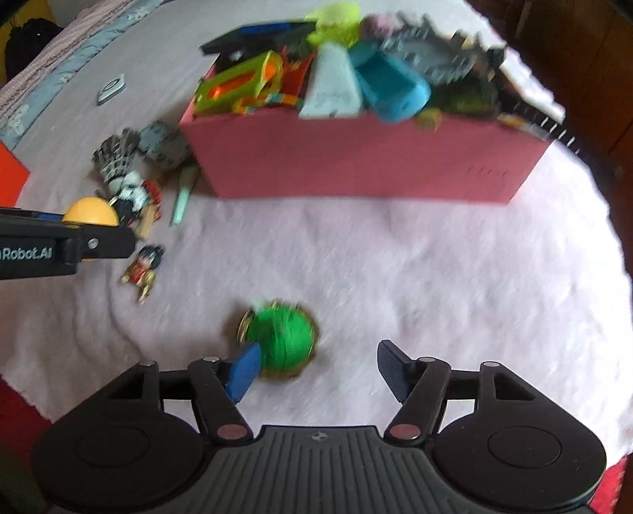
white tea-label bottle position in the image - white tea-label bottle not visible
